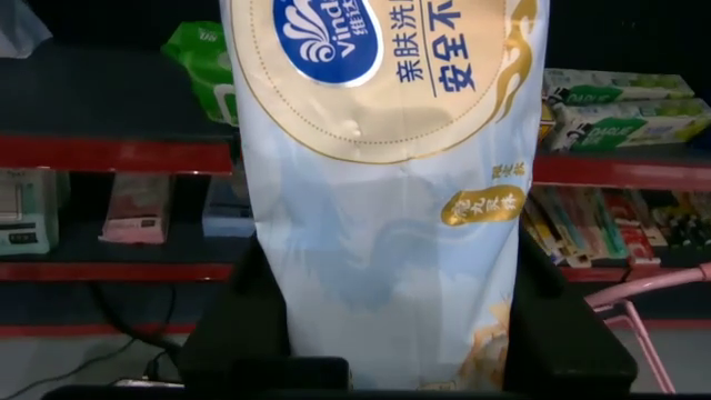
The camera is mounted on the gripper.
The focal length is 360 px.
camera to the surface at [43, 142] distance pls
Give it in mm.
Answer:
Approximately 409 millimetres
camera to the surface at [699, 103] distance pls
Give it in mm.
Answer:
Approximately 472 millimetres
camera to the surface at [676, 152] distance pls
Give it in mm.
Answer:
Approximately 491 millimetres
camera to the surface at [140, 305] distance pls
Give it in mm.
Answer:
Approximately 1094 millimetres
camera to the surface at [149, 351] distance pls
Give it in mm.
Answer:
Approximately 1107 millimetres
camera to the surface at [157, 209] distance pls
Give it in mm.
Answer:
Approximately 779 millimetres
